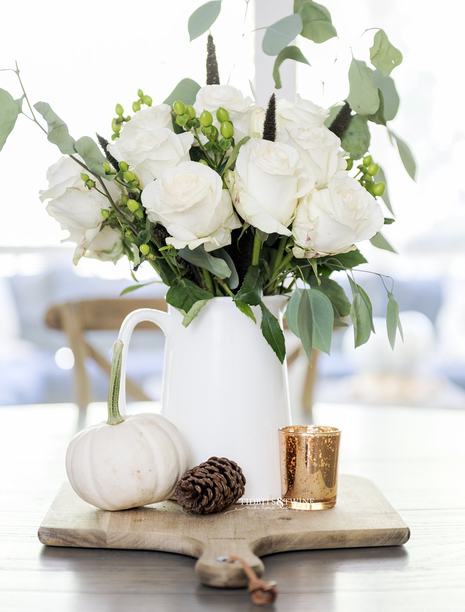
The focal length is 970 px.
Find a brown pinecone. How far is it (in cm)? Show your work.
Location: (210, 486)
Endpoints: (177, 500), (241, 472)
Span in the image = √((241 − 177)² + (500 − 472)²) = 70 px
True span ≈ 6.0 cm
Depth = focal length × true span ÷ span in the image = 970 × 6.0 ÷ 70 = 83.1 cm
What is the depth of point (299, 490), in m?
0.869
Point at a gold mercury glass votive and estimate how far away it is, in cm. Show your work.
Location: (309, 466)
Endpoints: (309, 425), (309, 509)
Span in the image = 509 − 425 = 84 px
True span ≈ 7.4 cm
Depth = focal length × true span ÷ span in the image = 970 × 7.4 ÷ 84 = 85.5 cm
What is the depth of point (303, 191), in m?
0.825
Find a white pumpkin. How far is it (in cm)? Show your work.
Location: (126, 455)
Endpoints: (117, 509), (120, 340)
Span in the image = √((120 − 117)² + (509 − 340)²) = 169 px
True span ≈ 14.5 cm
Depth = focal length × true span ÷ span in the image = 970 × 14.5 ÷ 169 = 83.2 cm
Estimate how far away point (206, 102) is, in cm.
85.1
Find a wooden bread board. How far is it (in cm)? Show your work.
Location: (228, 530)
Endpoints: (41, 533), (405, 527)
Span in the image = √((405 − 41)² + (533 − 527)²) = 364 px
True span ≈ 30.3 cm
Depth = focal length × true span ÷ span in the image = 970 × 30.3 ÷ 364 = 80.7 cm
